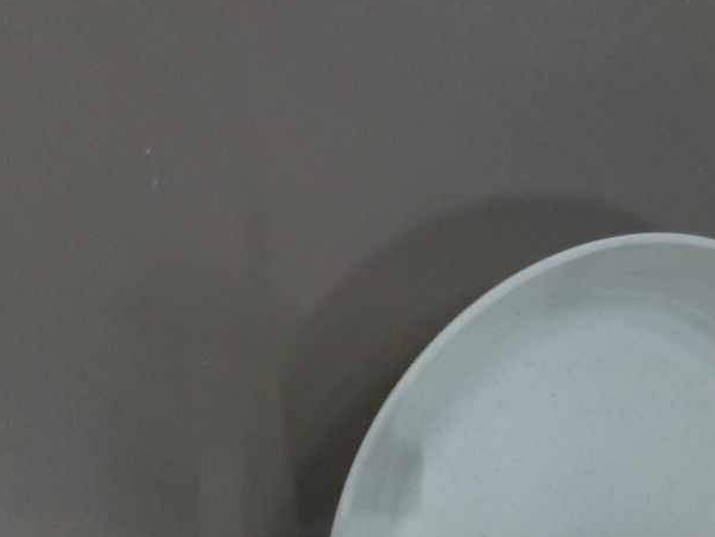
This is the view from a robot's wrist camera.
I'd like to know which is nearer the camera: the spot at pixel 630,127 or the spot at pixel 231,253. spot at pixel 231,253
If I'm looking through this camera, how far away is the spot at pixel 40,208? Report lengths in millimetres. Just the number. 148
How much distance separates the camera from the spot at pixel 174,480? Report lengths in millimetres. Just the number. 159
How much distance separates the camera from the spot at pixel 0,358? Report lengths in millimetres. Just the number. 148
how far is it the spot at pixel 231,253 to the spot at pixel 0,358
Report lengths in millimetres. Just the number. 68
